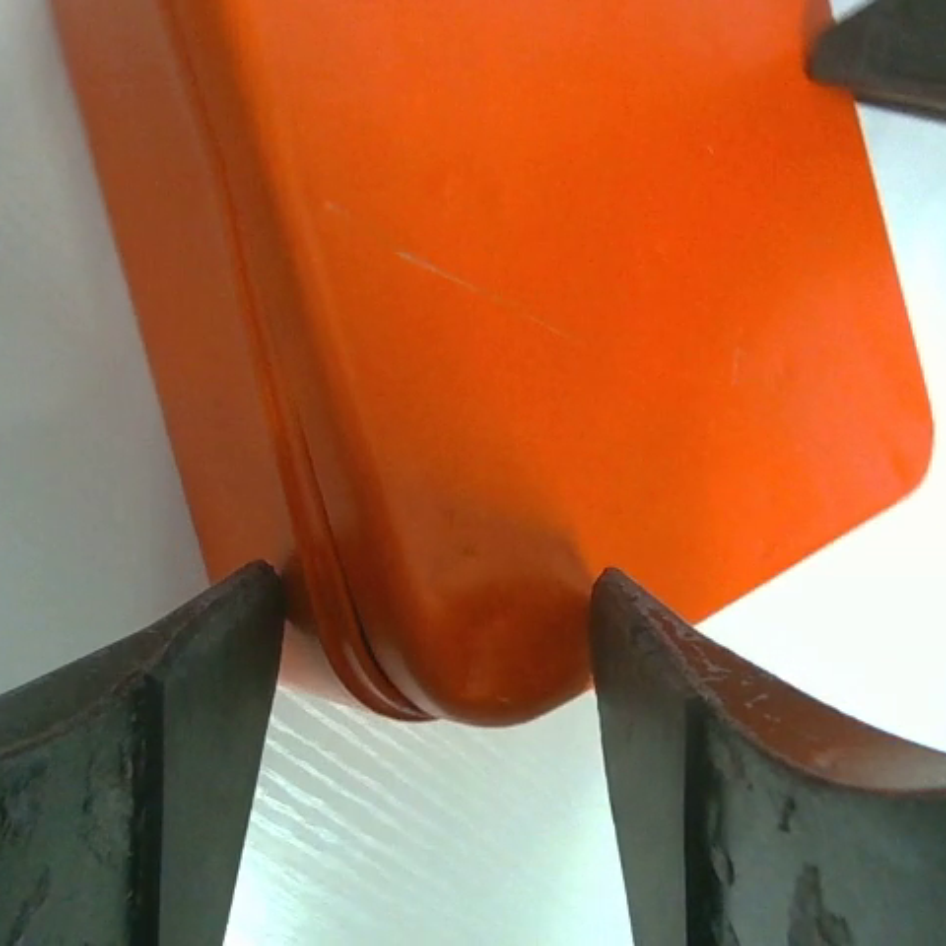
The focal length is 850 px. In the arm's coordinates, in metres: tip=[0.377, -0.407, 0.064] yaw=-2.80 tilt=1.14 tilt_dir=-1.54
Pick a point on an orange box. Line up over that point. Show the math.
Orange box: at (503, 245)
Where the gripper would land: (433, 577)
Error right in the image ≈ 0.003 m
Error up in the image ≈ 0.056 m
Image right, in the arm's axes = (cos(yaw), sin(yaw)) = (cos(-2.80), sin(-2.80)) = (-0.942, -0.335)
Image up, in the arm's axes = (-sin(yaw), cos(yaw)) = (0.335, -0.942)
Move = error right × image right + error up × image up = 0.003 × (-0.942, -0.335) + 0.056 × (0.335, -0.942) = (0.016, -0.054) m
New position = tip + move = (0.377, -0.407) + (0.016, -0.054) = (0.393, -0.461) m
Distance to move = √(0.016² + (-0.054)²) = 0.056 m
Lined up before moving (within 0.02 m)? 0.056 ≥ 0.02, so no
